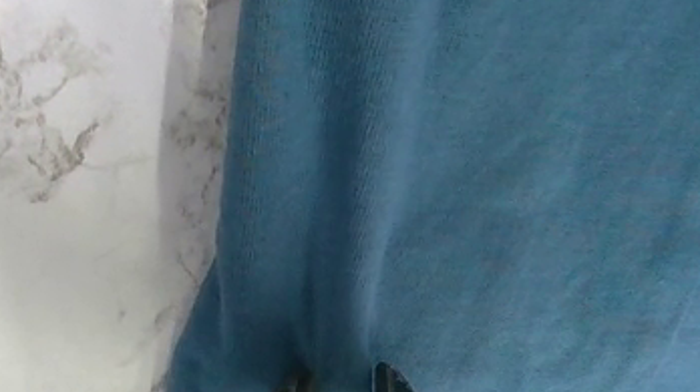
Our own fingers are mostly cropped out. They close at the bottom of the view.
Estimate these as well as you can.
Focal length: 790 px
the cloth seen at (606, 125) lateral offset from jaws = 5.1 cm to the right
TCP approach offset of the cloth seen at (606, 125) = 3.9 cm
